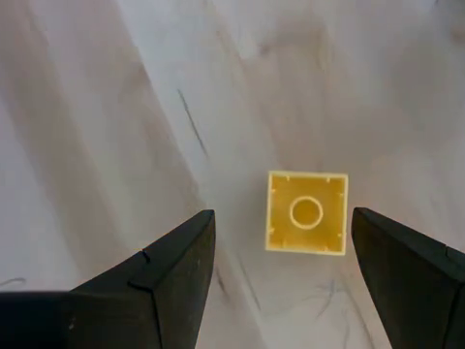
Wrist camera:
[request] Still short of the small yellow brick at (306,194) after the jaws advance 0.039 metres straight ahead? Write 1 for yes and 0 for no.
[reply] 0
